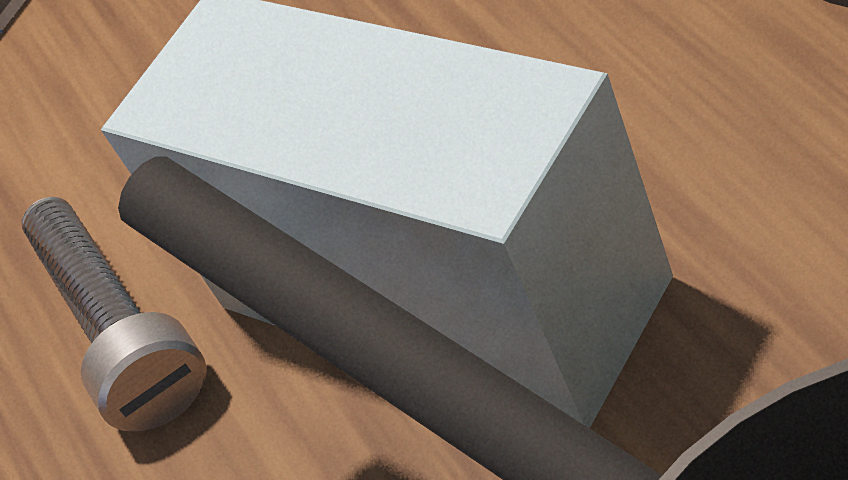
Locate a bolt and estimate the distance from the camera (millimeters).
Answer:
(127, 343), 533 millimeters

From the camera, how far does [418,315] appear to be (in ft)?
1.64

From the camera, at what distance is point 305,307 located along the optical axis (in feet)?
1.38

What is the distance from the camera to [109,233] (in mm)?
622

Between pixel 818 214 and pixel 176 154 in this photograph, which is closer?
pixel 176 154

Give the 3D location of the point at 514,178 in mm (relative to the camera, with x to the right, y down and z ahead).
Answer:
(24, -16, 445)

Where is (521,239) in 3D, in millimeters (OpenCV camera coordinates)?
(26, 0, 441)

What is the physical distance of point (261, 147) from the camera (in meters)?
0.48

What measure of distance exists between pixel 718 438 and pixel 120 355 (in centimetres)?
22.3

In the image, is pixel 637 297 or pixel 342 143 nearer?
pixel 342 143

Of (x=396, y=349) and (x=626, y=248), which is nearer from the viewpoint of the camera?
(x=396, y=349)

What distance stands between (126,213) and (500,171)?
10.2 centimetres

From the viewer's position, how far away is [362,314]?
0.41m

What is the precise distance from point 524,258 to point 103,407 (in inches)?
6.56

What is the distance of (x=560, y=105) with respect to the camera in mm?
456

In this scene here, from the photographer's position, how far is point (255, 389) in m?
0.56

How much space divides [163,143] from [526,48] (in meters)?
0.17

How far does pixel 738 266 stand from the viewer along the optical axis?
20.69 inches
